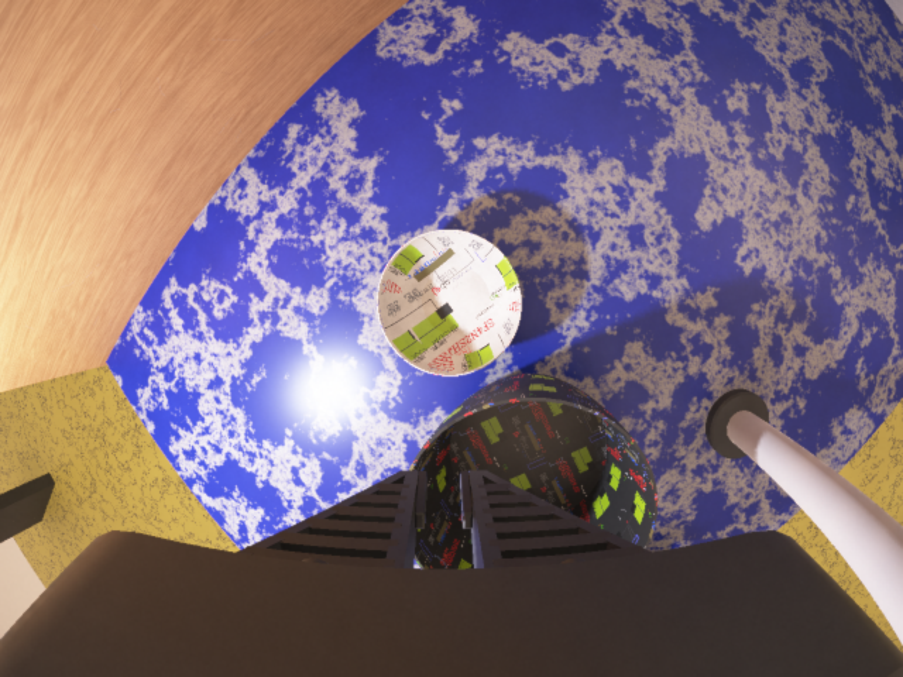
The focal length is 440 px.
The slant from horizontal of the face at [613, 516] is 84°.
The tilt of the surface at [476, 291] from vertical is 90°.
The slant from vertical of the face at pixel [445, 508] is 7°.
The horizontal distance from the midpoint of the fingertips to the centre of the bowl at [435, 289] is 0.064 metres.
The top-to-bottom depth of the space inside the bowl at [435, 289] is 0.060 metres.
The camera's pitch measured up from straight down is 12°.
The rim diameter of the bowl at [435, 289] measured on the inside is 0.151 metres.
